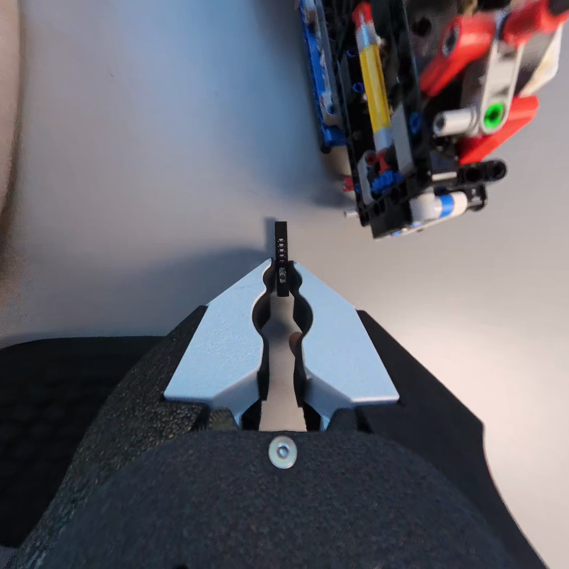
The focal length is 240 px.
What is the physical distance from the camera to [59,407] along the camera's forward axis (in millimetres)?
144

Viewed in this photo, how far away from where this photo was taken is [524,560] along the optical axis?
40 mm

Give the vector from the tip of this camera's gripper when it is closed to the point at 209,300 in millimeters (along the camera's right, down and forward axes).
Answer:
(-52, 25, 11)

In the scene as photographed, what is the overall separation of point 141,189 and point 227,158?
0.06m

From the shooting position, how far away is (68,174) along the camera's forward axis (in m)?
0.17

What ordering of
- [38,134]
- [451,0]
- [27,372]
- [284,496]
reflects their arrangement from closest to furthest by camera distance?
[284,496], [451,0], [27,372], [38,134]

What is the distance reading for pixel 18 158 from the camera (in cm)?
16.6

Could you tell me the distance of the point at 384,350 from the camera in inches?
3.05

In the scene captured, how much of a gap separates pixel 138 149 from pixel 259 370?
177 mm

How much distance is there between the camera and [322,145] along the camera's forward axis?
157 millimetres

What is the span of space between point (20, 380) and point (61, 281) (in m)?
0.06

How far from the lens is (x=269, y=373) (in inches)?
6.37

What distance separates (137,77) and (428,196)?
206 mm

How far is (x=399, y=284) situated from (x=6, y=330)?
0.27m

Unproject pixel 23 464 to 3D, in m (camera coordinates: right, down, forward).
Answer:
(-0.158, 0.109, 0.144)

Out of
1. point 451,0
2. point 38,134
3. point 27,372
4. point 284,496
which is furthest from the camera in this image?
point 38,134

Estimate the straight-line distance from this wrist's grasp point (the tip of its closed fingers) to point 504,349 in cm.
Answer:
15.6

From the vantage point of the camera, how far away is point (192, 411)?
0.198ft

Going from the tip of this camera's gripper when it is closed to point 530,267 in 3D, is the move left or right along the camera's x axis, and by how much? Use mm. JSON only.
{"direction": "right", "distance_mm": 162}

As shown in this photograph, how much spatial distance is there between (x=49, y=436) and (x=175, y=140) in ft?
0.67

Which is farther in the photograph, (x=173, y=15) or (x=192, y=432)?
(x=173, y=15)

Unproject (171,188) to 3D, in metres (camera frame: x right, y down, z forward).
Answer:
(-0.077, -0.066, 0.164)

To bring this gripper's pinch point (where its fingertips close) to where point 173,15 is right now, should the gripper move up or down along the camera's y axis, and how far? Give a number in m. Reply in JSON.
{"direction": "up", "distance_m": 0.169}

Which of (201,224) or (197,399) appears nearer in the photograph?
(197,399)

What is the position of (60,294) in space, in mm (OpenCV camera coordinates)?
(-155, 7, 165)

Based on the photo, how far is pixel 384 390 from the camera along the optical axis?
0.07 m

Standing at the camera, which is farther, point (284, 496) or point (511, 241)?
point (511, 241)
